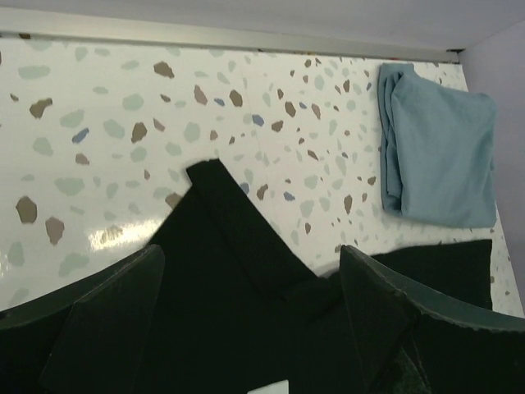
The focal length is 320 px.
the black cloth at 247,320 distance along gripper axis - 39mm
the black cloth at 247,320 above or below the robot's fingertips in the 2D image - Below
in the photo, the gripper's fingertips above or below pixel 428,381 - Above
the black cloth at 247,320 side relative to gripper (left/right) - Left
